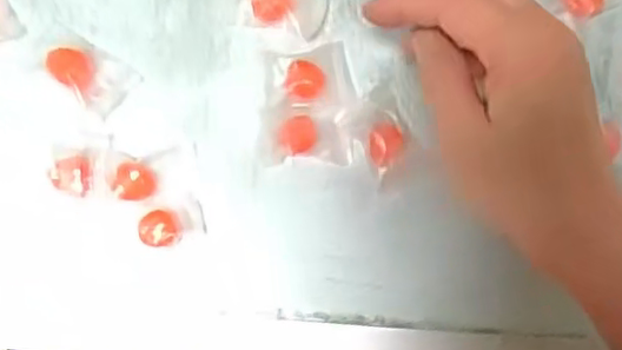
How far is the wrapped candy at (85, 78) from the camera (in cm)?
37.3
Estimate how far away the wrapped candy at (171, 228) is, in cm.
37.1
